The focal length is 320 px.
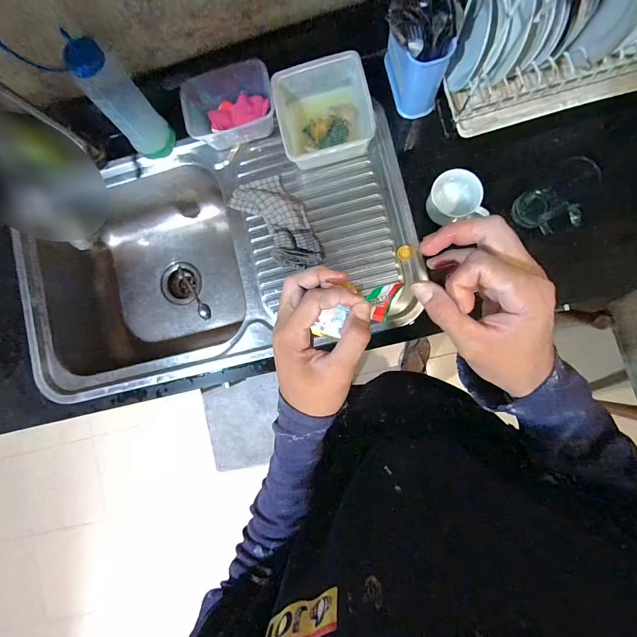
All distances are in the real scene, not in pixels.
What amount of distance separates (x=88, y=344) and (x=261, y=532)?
0.71 metres

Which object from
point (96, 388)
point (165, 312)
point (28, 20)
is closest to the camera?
point (28, 20)

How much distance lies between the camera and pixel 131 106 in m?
0.61

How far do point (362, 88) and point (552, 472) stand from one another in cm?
65.6

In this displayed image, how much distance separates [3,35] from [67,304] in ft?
1.61

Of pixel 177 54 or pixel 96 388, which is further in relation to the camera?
pixel 96 388

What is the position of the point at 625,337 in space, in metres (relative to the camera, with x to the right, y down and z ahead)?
(0.880, 0.053, 0.935)

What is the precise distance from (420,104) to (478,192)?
0.719 ft

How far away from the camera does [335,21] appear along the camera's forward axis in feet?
1.97

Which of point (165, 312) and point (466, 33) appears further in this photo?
point (165, 312)

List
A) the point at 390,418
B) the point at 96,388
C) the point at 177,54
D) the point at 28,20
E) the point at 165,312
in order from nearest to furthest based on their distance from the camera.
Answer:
1. the point at 390,418
2. the point at 28,20
3. the point at 177,54
4. the point at 96,388
5. the point at 165,312

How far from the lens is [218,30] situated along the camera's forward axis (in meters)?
0.57

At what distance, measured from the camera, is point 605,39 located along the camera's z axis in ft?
1.65

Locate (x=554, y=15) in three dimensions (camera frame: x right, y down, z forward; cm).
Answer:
(35.1, -45.2, 48.5)

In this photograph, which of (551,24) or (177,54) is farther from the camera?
(177,54)

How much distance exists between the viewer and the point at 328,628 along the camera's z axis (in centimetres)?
18.2

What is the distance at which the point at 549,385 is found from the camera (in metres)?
0.24

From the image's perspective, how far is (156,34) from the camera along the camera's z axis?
22.06 inches

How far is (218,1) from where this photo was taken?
1.748 ft

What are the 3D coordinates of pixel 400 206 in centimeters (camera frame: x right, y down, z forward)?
(16.4, -22.5, 65.0)

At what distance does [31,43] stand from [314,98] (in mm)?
480

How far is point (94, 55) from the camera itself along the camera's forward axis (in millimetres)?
519

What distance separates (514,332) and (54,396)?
86.7cm
